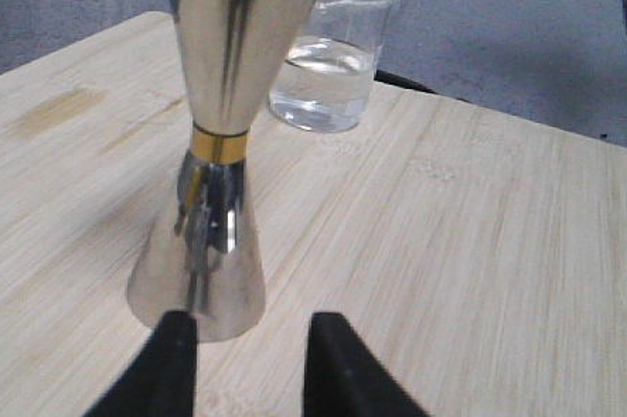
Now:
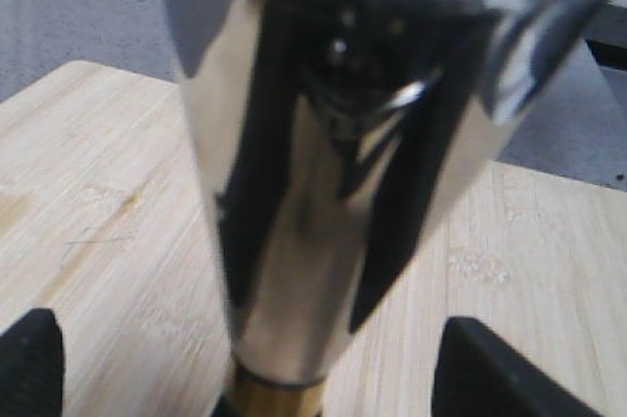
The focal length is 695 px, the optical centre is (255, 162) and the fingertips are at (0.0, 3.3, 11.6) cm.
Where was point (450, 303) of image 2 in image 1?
[399, 185]
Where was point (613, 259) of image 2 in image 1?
[549, 176]
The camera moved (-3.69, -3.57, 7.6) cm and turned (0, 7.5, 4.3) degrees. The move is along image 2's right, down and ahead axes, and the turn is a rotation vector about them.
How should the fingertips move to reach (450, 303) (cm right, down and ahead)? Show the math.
In image 1: (399, 185)
Lens distortion: small
With the camera's turn undone = (399, 185) rotated by (0, -7.5, -4.3) degrees = (307, 177)
Shift in x = 307 - 450 = -143 px
Pixels from centre = 307 - 255 = 52 px
Depth = (focal length × move right - pixels from centre × move ahead) / shift = (695 × (-3.69) - 52 × 7.6) / (-143) = (-2564.55 - 395.2) / (-143) = -2959.75 / (-143) = 20.7 cm
Right of the camera = (x - centre x) × depth / focal length = (450 - 255) × 20.7 / 695 = 5.8 cm
Down from the camera = (y - centre y) × depth / focal length = (303 - 162) × 20.7 / 695 = 4.2 cm
From the fingertips = (right, down, depth) - fingertips = (5.8, 4.2, 20.7) - (0.0, 3.3, 11.6) = (5.8, 0.9, 9.1) cm
Would the fingertips close on that exact spot? no
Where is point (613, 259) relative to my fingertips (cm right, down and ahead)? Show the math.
In image 1: (549, 176)
Lens distortion: small
With the camera's turn undone = (549, 176) rotated by (0, -7.5, -4.3) degrees = (447, 158)
Shift in x = 447 - 613 = -166 px
Pixels from centre = 447 - 255 = 192 px
Depth = (focal length × move right - pixels from centre × move ahead) / shift = (695 × (-3.69) - 192 × 7.6) / (-166) = (-2564.55 - 1459.2) / (-166) = -4023.75 / (-166) = 24.2 cm
Right of the camera ≈ 12.3 cm
Down from the camera ≈ 3.4 cm
From the fingertips = (right, down, depth) - fingertips = (12.3, 3.4, 24.2) - (0.0, 3.3, 11.6) = (12.3, 0.1, 12.6) cm
Would the fingertips close on that exact spot? no
